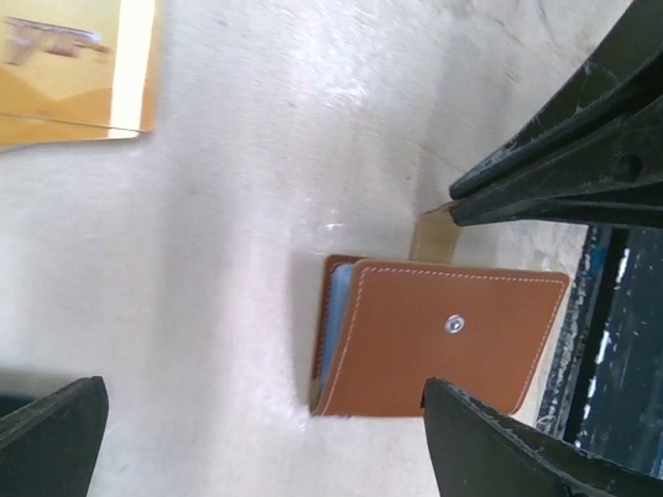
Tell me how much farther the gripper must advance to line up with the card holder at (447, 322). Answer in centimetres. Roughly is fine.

about 6 cm

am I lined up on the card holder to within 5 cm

nope

